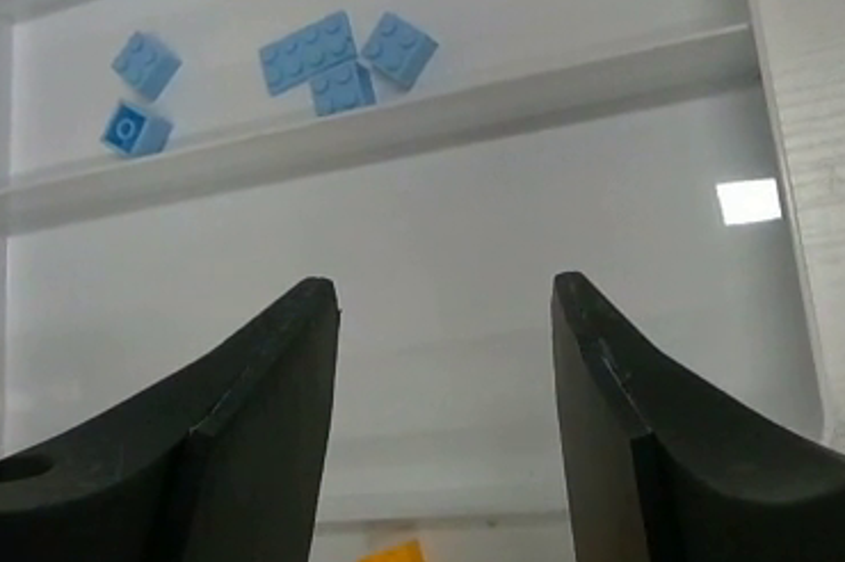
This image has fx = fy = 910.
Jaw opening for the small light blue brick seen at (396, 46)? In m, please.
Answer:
0.018 m
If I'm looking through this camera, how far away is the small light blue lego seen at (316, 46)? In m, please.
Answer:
0.282 m
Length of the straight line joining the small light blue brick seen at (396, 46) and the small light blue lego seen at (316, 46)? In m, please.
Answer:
0.032 m
